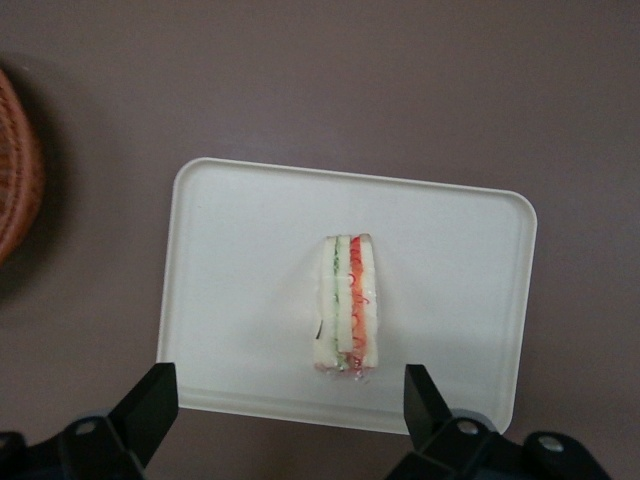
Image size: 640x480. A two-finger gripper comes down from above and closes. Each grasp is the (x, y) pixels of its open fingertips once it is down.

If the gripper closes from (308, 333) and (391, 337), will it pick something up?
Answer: Yes

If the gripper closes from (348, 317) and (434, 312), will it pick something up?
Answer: No

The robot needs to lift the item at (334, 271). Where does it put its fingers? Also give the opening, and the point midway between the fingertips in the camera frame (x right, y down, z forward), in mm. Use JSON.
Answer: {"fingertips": [[311, 320], [389, 324]], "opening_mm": 70, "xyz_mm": [25, 70, 349]}

